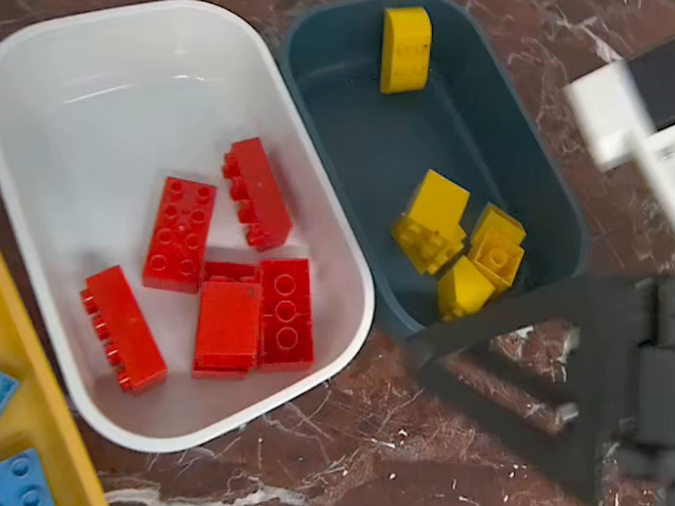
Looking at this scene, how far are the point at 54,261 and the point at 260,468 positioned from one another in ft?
0.54

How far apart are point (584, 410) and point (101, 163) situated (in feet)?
1.17

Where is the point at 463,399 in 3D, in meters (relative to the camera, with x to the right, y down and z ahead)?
(0.045, 0.046, 0.226)

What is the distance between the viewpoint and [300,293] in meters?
0.43

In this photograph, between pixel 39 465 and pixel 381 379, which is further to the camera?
pixel 381 379

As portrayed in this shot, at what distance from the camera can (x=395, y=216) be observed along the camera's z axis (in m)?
0.49

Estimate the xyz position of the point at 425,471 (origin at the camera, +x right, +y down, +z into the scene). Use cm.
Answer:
(6.1, 13.1, 43.7)

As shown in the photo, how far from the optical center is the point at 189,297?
0.44 metres

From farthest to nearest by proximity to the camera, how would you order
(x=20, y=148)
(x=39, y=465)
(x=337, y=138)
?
(x=337, y=138) > (x=20, y=148) > (x=39, y=465)

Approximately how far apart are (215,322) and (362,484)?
13.6 cm

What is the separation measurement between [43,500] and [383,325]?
0.646 ft

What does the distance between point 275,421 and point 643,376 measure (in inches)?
10.92

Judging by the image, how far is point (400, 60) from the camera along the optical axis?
1.611ft

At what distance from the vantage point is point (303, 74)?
49.7 centimetres

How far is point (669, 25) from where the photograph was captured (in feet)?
2.10

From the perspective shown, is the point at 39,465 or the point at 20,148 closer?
the point at 39,465

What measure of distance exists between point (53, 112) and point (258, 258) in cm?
15.6

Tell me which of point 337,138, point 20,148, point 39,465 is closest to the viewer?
point 39,465

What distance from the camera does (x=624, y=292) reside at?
0.19 m

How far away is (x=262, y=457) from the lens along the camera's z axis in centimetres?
42.0

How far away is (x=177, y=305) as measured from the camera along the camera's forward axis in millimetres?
435

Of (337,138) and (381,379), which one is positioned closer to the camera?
(381,379)

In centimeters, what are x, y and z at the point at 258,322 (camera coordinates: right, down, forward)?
(-4.0, 3.4, 38.5)
